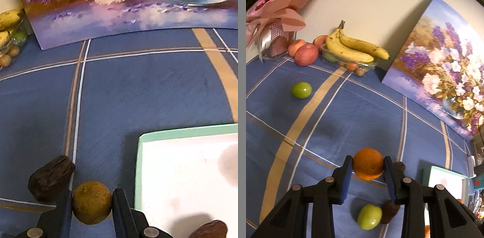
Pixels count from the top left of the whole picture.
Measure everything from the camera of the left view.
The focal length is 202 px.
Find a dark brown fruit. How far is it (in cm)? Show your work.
Location: (51, 181)
Edge pixels: (33, 197), (71, 160)
Size in the image = √((71 - 33)² + (197 - 160)²) = 53 px
True size ≈ 5.5 cm
Distance from the camera = focal length × true size / size in the image = 202 × 5.5 / 53 = 21.0 cm
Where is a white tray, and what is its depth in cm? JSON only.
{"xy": [138, 180], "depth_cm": 16.9}
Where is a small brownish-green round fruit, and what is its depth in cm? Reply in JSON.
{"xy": [92, 202], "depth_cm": 11.0}
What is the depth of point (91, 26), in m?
0.32
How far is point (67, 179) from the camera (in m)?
0.21
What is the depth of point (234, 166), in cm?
16.8
